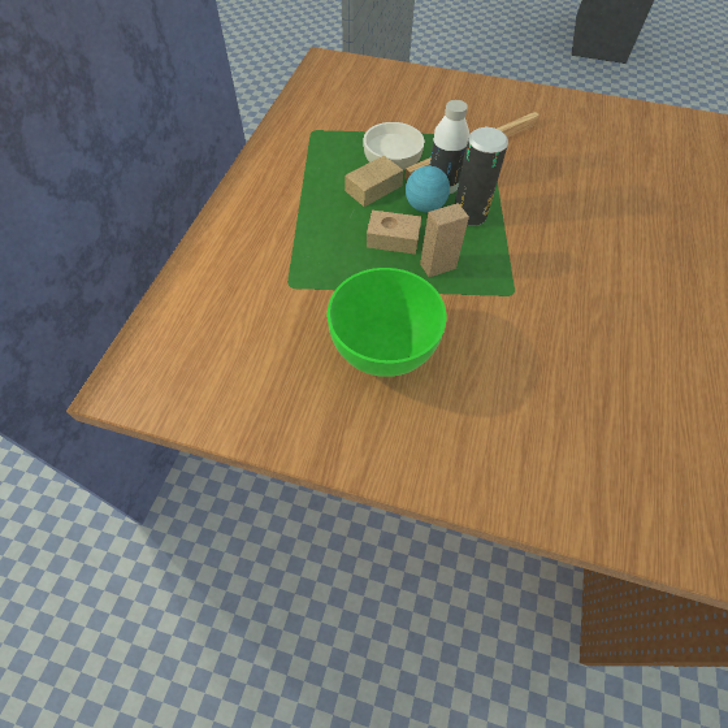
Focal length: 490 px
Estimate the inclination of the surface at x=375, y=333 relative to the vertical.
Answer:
89°
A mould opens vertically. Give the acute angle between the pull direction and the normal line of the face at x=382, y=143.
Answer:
0°
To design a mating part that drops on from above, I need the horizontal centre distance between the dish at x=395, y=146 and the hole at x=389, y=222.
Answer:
20.2 cm
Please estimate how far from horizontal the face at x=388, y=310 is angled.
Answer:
51°
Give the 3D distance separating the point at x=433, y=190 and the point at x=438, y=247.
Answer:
11.8 cm
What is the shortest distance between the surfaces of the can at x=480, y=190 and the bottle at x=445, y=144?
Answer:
3.0 cm
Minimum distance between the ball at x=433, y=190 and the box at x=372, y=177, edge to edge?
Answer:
2.6 cm
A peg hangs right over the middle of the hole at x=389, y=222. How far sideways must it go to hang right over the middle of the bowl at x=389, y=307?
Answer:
19.8 cm
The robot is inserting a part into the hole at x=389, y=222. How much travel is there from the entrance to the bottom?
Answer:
0.8 cm
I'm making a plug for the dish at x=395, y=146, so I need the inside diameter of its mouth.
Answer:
9.4 cm
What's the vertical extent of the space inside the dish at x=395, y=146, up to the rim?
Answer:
1.8 cm
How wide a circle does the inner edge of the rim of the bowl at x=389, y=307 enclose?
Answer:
13.2 cm
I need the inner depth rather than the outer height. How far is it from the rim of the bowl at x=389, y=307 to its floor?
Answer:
7.1 cm
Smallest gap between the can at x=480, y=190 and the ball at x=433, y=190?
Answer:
1.1 cm
